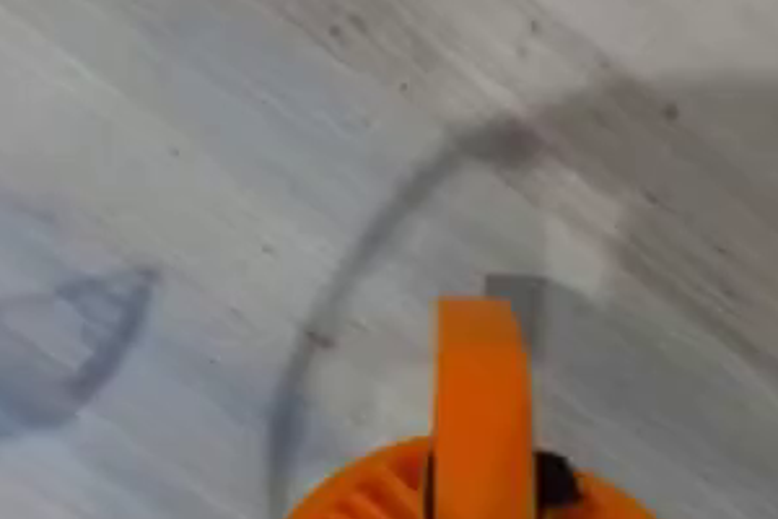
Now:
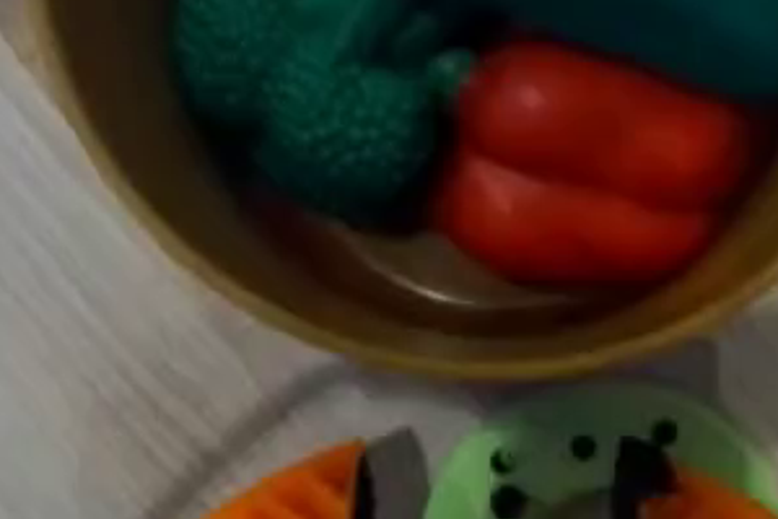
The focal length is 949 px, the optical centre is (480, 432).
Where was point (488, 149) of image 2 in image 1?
out of view
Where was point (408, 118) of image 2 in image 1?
out of view
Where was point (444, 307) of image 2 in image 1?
out of view
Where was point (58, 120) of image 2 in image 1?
out of view
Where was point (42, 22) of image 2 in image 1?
out of view
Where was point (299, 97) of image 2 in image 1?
out of view
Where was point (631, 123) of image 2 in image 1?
out of view
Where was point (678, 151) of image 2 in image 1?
out of view
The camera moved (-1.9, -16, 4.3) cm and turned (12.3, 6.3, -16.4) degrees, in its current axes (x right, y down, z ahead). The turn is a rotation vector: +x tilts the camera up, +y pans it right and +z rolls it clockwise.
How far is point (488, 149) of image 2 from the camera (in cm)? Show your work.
In image 1: out of view, so can't triangulate
Depth ~ 17.7 cm
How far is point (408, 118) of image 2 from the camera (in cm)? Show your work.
In image 1: out of view, so can't triangulate
Depth ~ 17.0 cm
